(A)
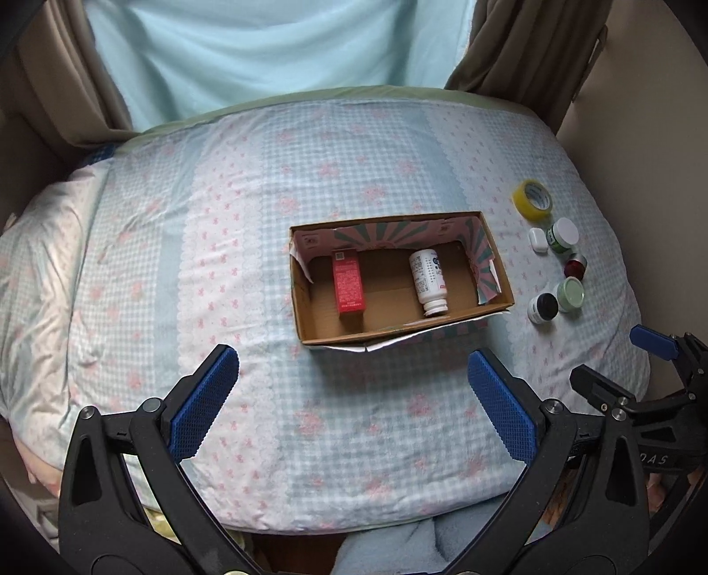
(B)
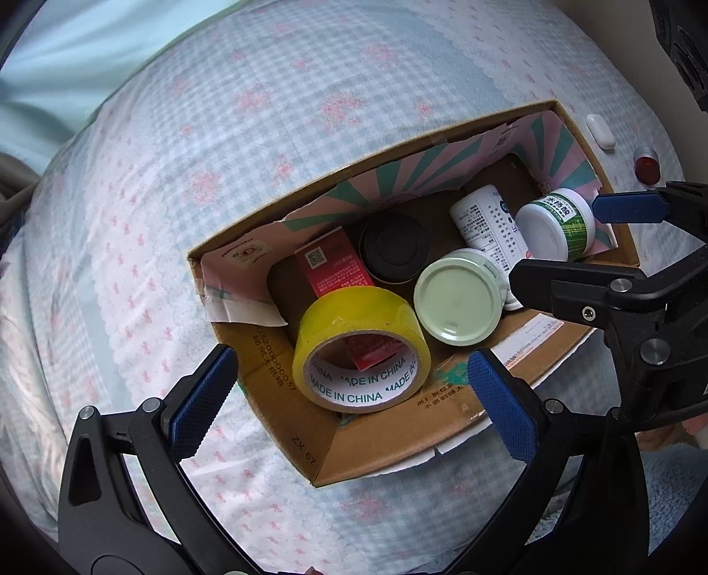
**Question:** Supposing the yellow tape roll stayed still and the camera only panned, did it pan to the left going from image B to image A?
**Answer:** Yes

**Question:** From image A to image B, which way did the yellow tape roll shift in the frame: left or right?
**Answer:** Left

